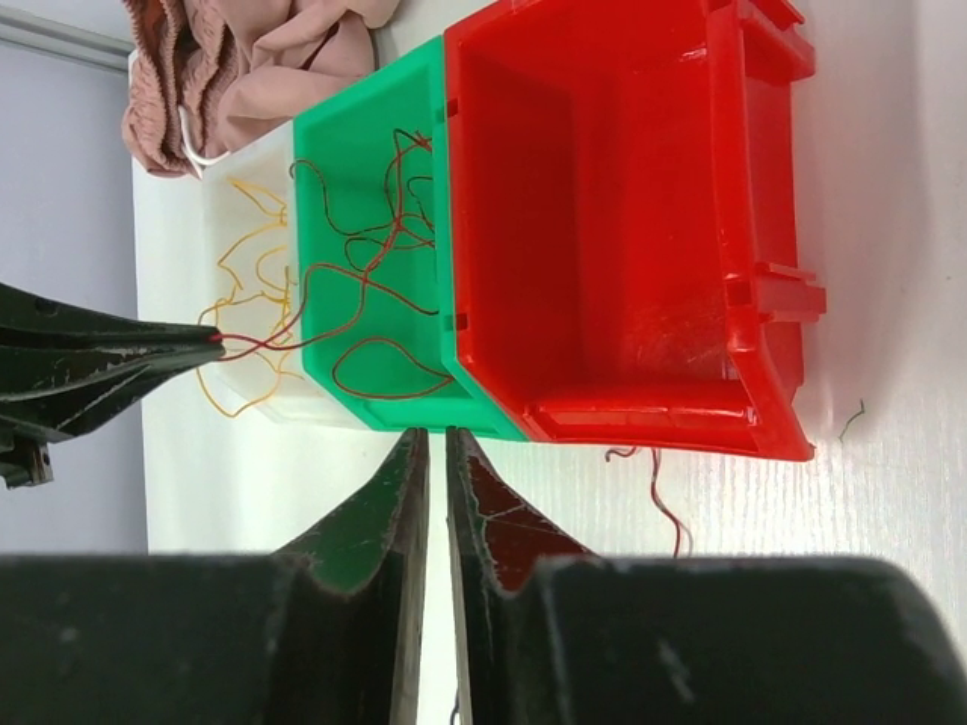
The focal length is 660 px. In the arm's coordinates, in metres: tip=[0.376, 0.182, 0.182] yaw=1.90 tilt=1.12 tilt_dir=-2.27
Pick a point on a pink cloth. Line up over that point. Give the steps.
Pink cloth: at (245, 46)
Spot straight below the gripper: (690, 408)
Gap right in the picture ≈ -0.327 m
Gap up in the picture ≈ 0.243 m
Picture right, in the arm's axes = (cos(yaw), sin(yaw)) = (cos(1.90), sin(1.90)) = (-0.323, 0.946)
Picture up, in the arm's axes = (-sin(yaw), cos(yaw)) = (-0.946, -0.323)
Move = gap right · picture right + gap up · picture up = -0.327 · (-0.323, 0.946) + 0.243 · (-0.946, -0.323) = (-0.124, -0.388) m
Goal = tip + move = (0.376, 0.182) + (-0.124, -0.388) = (0.252, -0.206) m
Distance to move = √((-0.124)² + (-0.388)²) = 0.407 m
Already lined up (within 0.02 m)? 0.407 ≥ 0.02, so no
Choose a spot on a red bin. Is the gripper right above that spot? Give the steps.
Red bin: at (638, 293)
Spot straight below the gripper: (690, 408)
Gap right in the picture ≈ -0.044 m
Gap up in the picture ≈ 0.048 m
Picture right, in the arm's axes = (cos(yaw), sin(yaw)) = (cos(1.90), sin(1.90)) = (-0.323, 0.946)
Picture up, in the arm's axes = (-sin(yaw), cos(yaw)) = (-0.946, -0.323)
Move = gap right · picture right + gap up · picture up = -0.044 · (-0.323, 0.946) + 0.048 · (-0.946, -0.323) = (-0.031, -0.057) m
Goal = tip + move = (0.376, 0.182) + (-0.031, -0.057) = (0.345, 0.125) m
Distance to move = √((-0.031)² + (-0.057)²) = 0.065 m
Lined up (within 0.02 m)? 0.065 ≥ 0.02, so no
